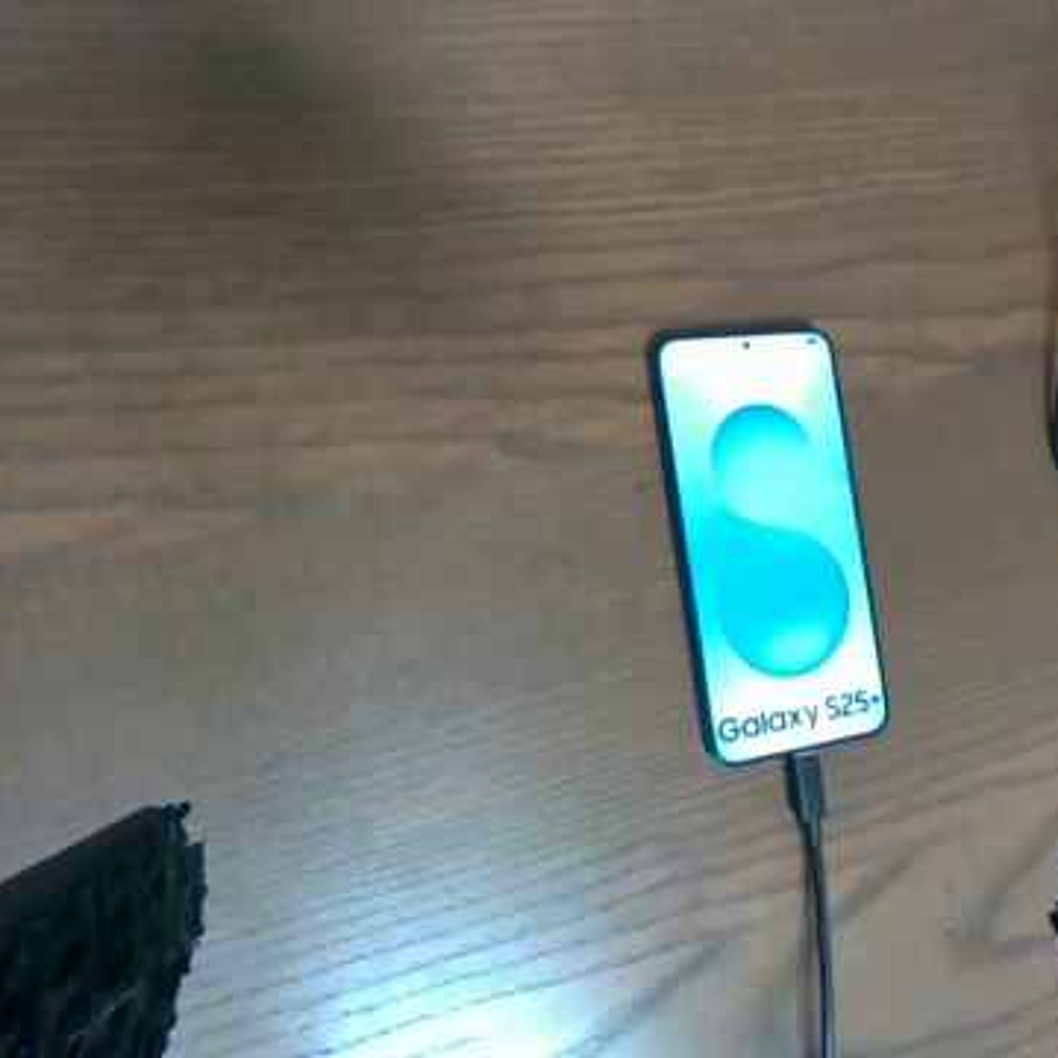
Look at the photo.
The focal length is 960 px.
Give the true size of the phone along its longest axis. around 15.7 centimetres
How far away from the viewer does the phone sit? Somewhere near 35.9 centimetres.
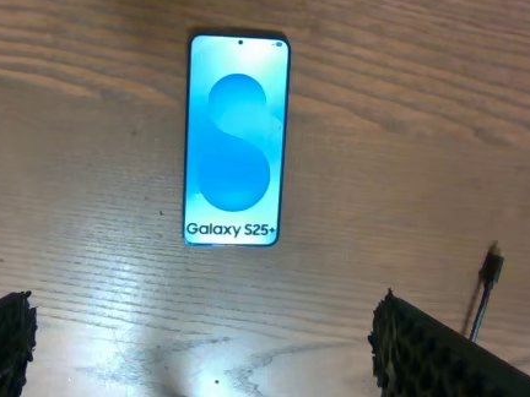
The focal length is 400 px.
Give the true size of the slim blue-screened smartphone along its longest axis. around 15.7 centimetres
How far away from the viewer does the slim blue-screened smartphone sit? Somewhere near 29.2 centimetres.
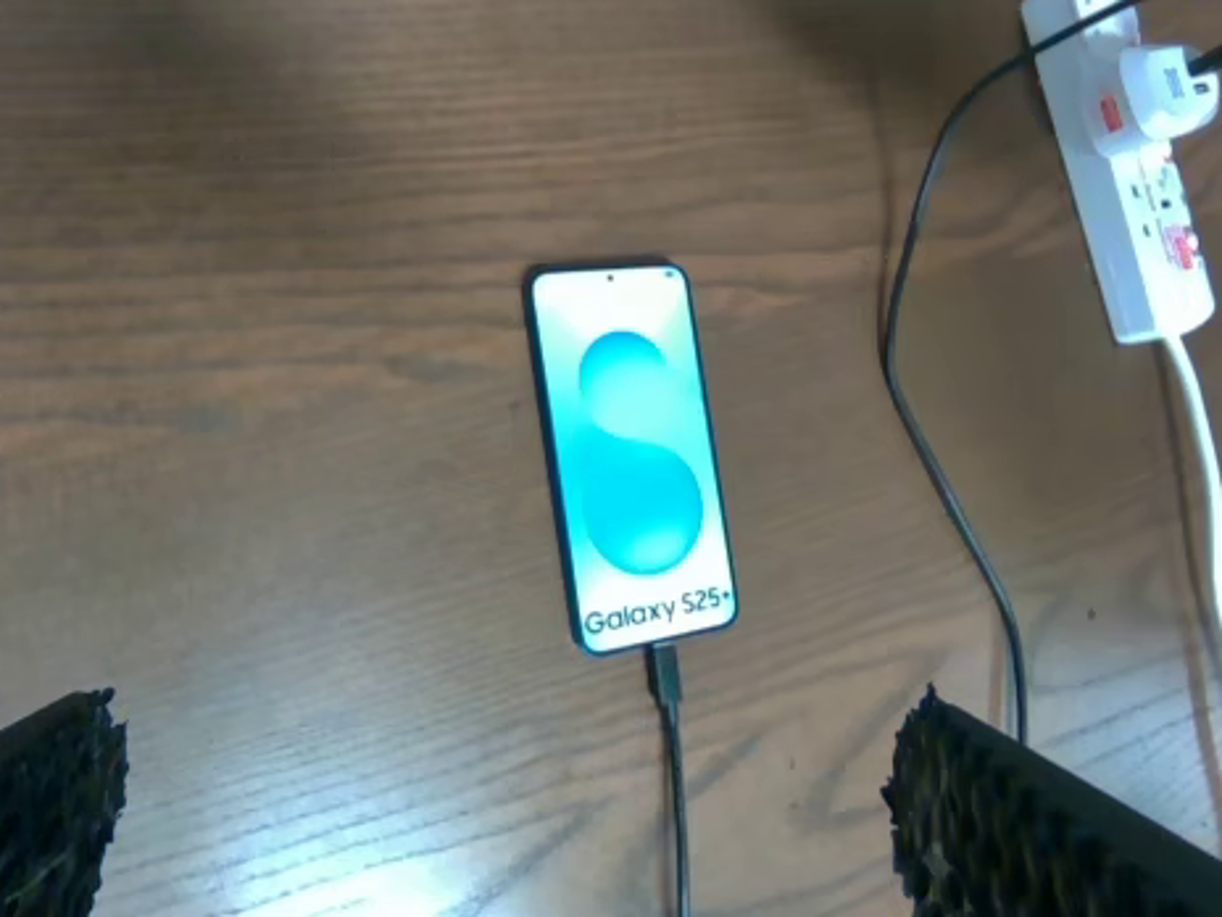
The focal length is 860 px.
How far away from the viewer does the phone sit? Somewhere near 35.9 centimetres.
